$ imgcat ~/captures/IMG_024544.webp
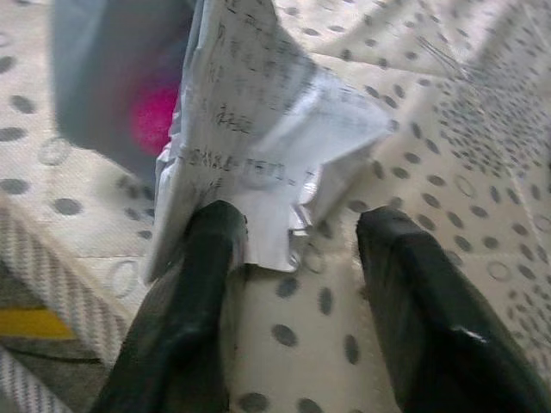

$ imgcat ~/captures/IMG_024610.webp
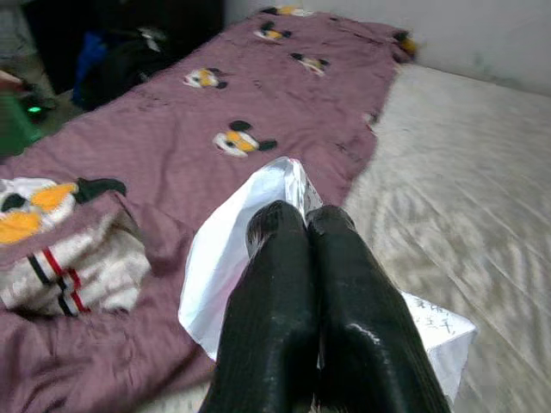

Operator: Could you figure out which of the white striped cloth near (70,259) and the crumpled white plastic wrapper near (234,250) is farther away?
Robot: the white striped cloth
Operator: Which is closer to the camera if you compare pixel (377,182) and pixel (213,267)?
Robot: pixel (213,267)
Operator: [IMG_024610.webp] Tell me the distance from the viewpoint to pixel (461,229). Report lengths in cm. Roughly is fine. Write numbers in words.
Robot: sixty-four centimetres
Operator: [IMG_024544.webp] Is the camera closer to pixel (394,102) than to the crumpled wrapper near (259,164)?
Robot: nope
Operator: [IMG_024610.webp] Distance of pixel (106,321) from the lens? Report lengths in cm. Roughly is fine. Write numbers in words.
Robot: forty-four centimetres
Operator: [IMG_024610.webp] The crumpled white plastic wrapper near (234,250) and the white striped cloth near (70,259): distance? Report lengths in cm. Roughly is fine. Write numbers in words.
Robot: forty centimetres
